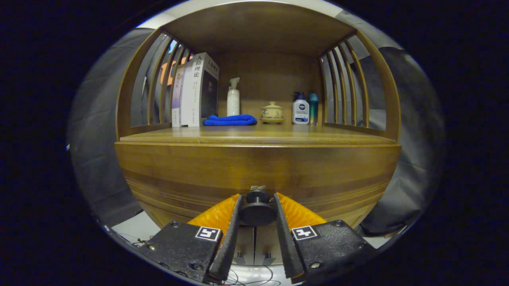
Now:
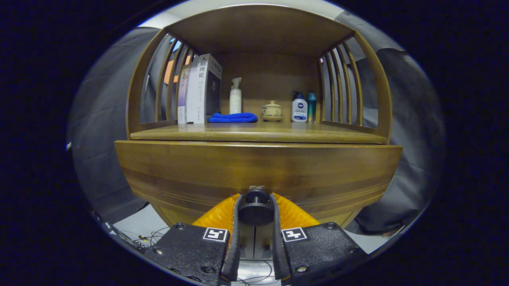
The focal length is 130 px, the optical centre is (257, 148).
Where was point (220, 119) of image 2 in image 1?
[216, 122]
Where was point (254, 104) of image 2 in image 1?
[253, 106]
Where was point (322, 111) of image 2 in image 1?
[324, 113]
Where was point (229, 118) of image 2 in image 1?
[226, 121]
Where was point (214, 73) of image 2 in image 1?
[211, 73]
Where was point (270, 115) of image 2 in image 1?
[270, 117]
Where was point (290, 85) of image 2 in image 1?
[290, 85]
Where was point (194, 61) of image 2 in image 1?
[190, 61]
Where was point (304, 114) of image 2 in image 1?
[306, 116]
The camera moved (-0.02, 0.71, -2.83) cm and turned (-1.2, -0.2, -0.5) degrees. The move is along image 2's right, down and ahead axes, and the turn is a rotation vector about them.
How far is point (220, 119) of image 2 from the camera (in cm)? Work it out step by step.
Same point in image 1: (216, 122)
Lens distortion: too large to triangulate
Depth ≈ 36.1 cm
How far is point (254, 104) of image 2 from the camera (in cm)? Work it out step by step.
Same point in image 1: (253, 106)
Lens distortion: too large to triangulate
Depth ≈ 49.9 cm
